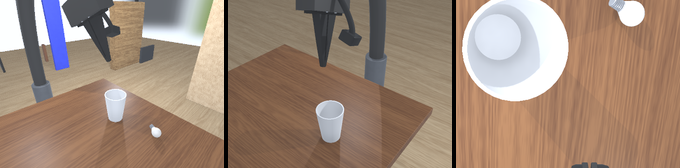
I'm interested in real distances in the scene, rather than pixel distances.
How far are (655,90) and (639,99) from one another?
1.12 inches

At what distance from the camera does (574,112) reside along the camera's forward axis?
0.340m

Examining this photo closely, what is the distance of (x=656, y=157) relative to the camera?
1.373 ft

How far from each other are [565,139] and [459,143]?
0.128 metres

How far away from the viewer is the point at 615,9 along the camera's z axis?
310 mm

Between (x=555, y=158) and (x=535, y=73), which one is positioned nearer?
(x=535, y=73)

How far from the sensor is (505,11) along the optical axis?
0.821 feet

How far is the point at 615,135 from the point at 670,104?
100 mm

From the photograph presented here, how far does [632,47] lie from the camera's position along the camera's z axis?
0.349 m

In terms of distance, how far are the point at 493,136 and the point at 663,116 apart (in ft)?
0.820

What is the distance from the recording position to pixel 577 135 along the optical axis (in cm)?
35.1

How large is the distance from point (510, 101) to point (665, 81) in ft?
0.739

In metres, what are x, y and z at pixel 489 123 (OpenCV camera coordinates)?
(-0.089, 0.045, 0.300)

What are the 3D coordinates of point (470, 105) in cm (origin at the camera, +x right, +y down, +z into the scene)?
(-10.6, 2.4, 28.7)

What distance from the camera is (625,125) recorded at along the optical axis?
0.379 metres

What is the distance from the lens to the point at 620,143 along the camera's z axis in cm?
38.3

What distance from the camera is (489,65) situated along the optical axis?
0.252 meters

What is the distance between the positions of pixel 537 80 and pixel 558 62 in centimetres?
2.4

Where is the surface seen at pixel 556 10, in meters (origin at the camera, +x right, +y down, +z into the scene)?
(-0.013, -0.083, 0.297)
